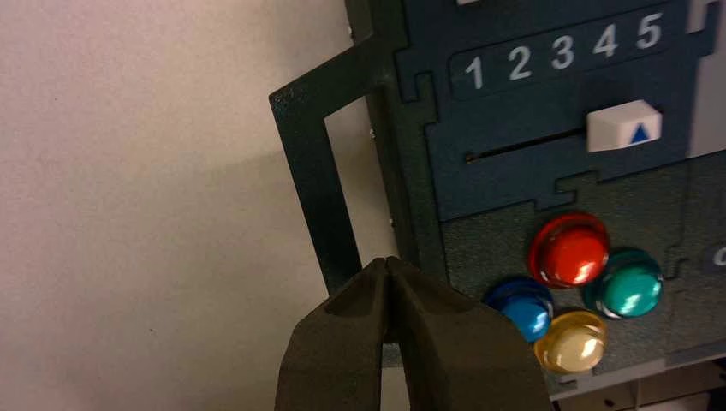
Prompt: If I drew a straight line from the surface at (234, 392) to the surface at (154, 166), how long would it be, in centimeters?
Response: Straight line: 17.5 centimeters.

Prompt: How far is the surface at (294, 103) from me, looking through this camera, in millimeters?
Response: Somewhere near 124 millimeters.

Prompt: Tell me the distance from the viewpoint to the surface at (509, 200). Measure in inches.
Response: Its depth is about 5.7 inches.

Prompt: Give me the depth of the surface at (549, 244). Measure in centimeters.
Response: The depth is 14.6 centimeters.

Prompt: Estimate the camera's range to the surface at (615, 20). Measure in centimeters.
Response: About 12.4 centimeters from the camera.

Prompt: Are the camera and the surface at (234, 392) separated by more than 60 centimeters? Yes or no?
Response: no

